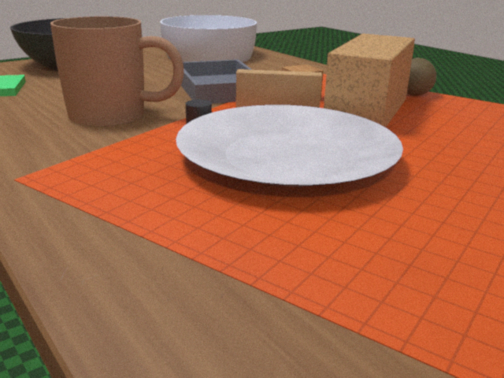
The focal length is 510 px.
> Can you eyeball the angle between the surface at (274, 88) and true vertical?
Around 0 deg
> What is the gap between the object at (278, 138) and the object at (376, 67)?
Around 0.008 metres
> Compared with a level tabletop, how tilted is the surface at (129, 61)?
Around 89 deg
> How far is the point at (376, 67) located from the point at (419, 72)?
Around 0.140 metres
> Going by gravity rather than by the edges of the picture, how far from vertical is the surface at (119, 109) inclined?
Around 5 deg
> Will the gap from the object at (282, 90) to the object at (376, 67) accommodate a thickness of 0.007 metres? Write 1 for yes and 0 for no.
1
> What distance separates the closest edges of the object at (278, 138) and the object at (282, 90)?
Around 0.023 metres
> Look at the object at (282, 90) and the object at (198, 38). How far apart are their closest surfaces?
Around 0.210 metres
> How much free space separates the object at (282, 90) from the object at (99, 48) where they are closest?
Around 0.053 metres
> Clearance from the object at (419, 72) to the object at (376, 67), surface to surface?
Around 0.004 metres
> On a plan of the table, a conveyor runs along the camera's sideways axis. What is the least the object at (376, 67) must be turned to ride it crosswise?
Around 24 deg
